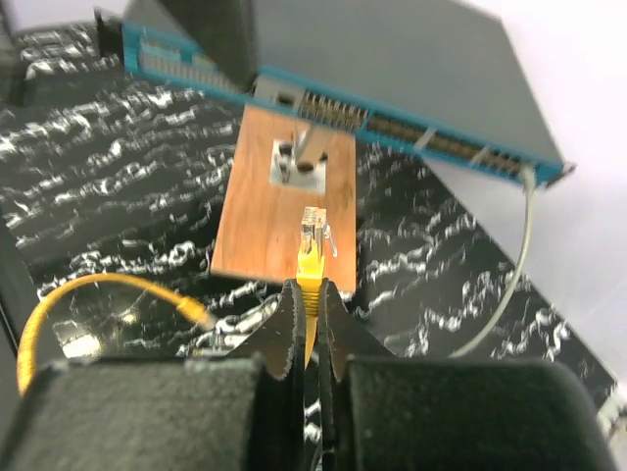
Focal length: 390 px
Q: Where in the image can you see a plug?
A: (312,234)
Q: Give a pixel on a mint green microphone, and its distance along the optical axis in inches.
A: I can't spot any mint green microphone.
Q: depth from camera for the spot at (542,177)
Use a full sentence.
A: The photo places the spot at (542,177) at a depth of 16.6 inches.
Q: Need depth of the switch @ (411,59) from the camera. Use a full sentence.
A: The distance from the camera to the switch @ (411,59) is 16.0 inches.
